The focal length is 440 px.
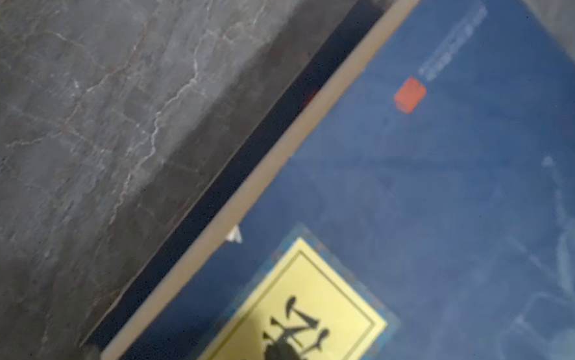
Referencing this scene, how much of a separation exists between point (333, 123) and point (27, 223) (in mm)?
103

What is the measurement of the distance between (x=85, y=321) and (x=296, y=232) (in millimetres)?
78

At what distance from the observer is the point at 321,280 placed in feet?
0.366

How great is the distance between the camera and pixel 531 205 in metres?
0.123

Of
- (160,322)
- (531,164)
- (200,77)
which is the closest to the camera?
(160,322)

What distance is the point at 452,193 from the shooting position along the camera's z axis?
0.390 ft

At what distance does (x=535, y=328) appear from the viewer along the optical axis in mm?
122

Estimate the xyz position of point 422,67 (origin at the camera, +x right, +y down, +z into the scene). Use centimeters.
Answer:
(3.1, -2.7, 11.8)

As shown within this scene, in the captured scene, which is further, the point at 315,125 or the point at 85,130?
the point at 85,130

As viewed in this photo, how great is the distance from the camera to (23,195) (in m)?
0.134

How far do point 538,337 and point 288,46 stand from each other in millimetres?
96

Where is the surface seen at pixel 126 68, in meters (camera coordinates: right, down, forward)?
(-0.056, -0.036, 0.140)

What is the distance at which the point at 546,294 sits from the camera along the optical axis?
0.404 ft

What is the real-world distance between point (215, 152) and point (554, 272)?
3.53 inches

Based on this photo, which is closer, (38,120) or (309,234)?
(309,234)

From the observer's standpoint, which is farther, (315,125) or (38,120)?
(38,120)

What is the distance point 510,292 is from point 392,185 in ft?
0.112

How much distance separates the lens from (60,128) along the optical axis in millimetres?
136

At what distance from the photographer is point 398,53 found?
0.117 meters

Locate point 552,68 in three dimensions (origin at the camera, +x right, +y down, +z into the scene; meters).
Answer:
(0.062, -0.027, 0.126)

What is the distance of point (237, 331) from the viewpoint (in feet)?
0.348

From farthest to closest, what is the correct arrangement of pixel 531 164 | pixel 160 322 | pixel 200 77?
1. pixel 200 77
2. pixel 531 164
3. pixel 160 322

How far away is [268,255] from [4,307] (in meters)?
0.094
